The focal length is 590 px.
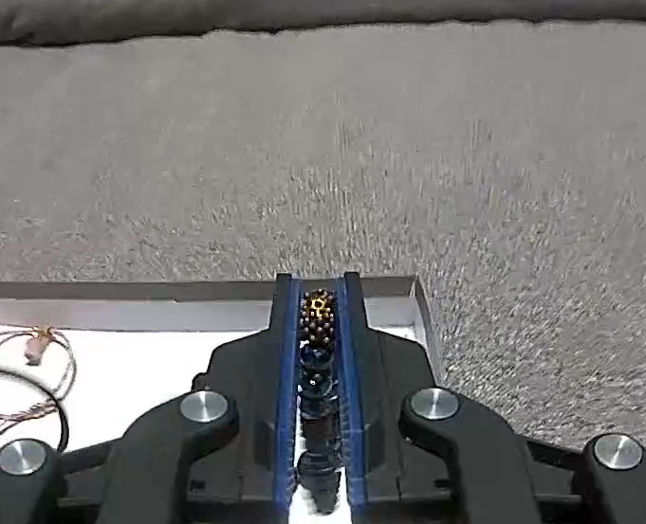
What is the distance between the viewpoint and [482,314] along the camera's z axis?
1.041 feet

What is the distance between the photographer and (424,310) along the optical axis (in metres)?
0.280

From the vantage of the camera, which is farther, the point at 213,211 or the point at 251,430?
the point at 213,211

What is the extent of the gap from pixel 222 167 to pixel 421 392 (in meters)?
0.407

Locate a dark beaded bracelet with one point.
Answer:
(320, 385)

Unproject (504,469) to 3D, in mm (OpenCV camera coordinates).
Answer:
(23, 28, 70)

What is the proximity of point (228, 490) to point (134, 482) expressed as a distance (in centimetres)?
1.2

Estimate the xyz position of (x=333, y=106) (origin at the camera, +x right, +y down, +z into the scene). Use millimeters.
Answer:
(10, -147, 541)

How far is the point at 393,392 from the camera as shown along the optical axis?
90 mm

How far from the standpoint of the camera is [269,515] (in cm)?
7.0

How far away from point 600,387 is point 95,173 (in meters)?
0.422

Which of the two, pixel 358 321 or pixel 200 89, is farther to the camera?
pixel 200 89

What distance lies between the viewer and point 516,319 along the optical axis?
1.021 feet

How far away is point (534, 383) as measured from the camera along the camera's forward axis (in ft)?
0.902

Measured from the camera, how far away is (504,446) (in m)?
0.074

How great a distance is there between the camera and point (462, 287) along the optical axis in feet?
1.104

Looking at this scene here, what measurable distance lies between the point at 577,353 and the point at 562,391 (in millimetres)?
27

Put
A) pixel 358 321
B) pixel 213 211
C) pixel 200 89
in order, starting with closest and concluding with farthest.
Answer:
pixel 358 321
pixel 213 211
pixel 200 89
